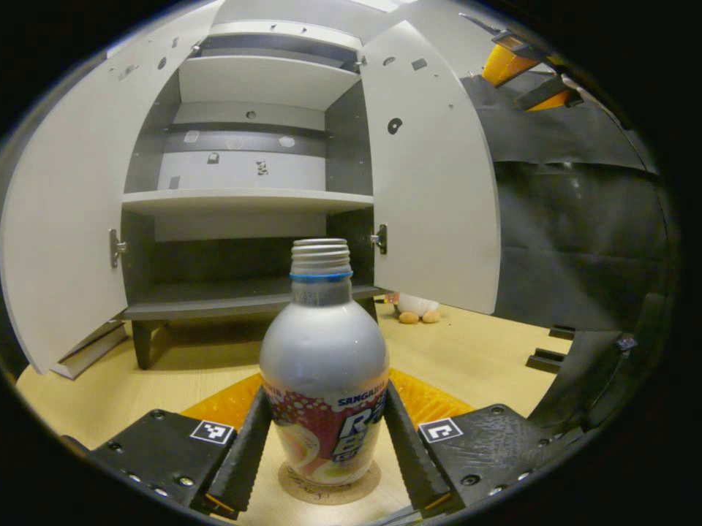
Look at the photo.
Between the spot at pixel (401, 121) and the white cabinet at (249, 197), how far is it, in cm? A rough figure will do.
About 31 cm

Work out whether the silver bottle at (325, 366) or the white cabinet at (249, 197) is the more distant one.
The white cabinet

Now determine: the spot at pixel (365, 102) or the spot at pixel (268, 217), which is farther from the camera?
The spot at pixel (268, 217)

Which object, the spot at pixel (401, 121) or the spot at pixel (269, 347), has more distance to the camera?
The spot at pixel (401, 121)

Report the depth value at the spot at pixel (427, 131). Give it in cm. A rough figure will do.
About 30 cm

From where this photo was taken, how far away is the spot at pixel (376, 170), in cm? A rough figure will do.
About 42 cm

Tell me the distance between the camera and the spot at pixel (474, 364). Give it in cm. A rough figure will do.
About 34 cm

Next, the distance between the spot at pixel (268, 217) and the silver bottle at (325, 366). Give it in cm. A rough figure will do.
About 55 cm

